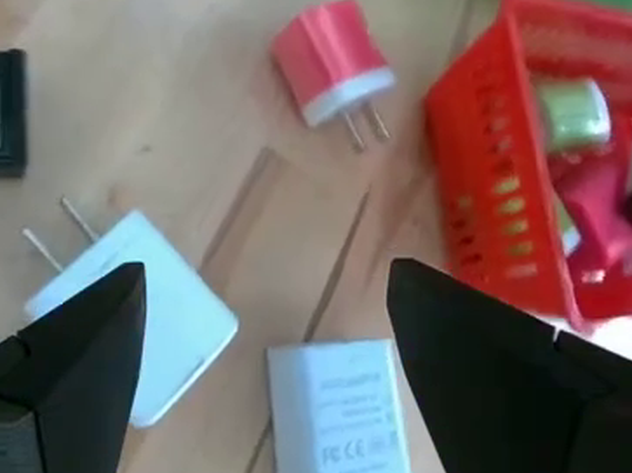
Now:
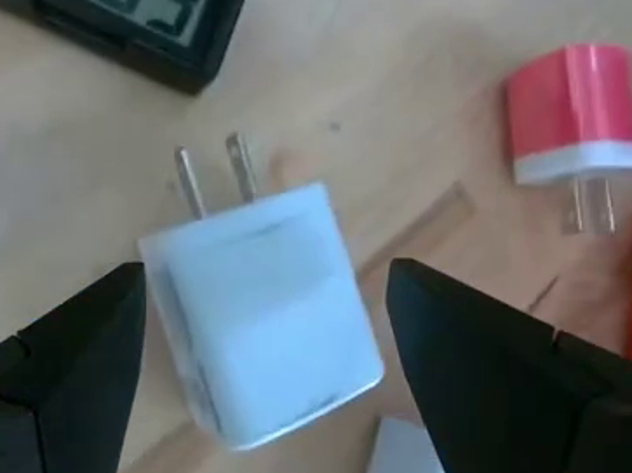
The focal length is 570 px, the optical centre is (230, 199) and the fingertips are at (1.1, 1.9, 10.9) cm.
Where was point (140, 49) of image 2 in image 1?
out of view
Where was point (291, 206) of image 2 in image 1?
[121, 236]
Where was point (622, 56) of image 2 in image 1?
[346, 5]
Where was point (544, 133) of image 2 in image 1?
[311, 84]
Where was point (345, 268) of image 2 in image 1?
[180, 266]
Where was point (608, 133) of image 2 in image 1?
[352, 70]
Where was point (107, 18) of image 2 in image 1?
out of view
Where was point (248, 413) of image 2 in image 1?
[141, 396]
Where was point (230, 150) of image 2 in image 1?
[65, 209]
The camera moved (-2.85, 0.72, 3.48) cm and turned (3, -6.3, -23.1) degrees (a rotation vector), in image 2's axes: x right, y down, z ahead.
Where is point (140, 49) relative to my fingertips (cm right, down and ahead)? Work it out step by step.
In image 1: out of view, so can't triangulate
Depth ≈ 12.5 cm
Right of the camera = (x − centre x) × depth ÷ focal length = (140 − 230) × 12.5 ÷ 570 = -2.0 cm
Down from the camera = (y − centre y) × depth ÷ focal length = (49 − 199) × 12.5 ÷ 570 = -3.3 cm
From the fingertips = (right, down, depth) − fingertips = (-2.0, -3.3, 12.5) − (1.1, 1.9, 10.9) = (-3.1, -5.2, 1.6) cm
Between the fingers? no
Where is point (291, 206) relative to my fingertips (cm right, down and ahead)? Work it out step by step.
In image 1: (121, 236)
Lens distortion: small
With the camera's turn undone = (121, 236) rotated by (-3, 6.3, 23.1) degrees = (171, 232)
Shift in x = 171 − 291 = -120 px
Pixels from centre = 171 − 230 = -59 px
Depth = (focal length × move right − pixels from centre × move ahead) ÷ shift = (570 × (-2.85) − (-59) × 3.48) ÷ (-120) = (-1624.5 − (-205.32)) ÷ (-120) = -1419.18 ÷ (-120) = 11.8 cm
Right of the camera = (x − centre x) × depth ÷ focal length = (291 − 230) × 11.8 ÷ 570 = 1.3 cm
Down from the camera = (y − centre y) × depth ÷ focal length = (206 − 199) × 11.8 ÷ 570 = 0.1 cm
From the fingertips = (right, down, depth) − fingertips = (1.3, 0.1, 11.8) − (1.1, 1.9, 10.9) = (0.2, -1.8, 0.9) cm
Between the fingers? maybe
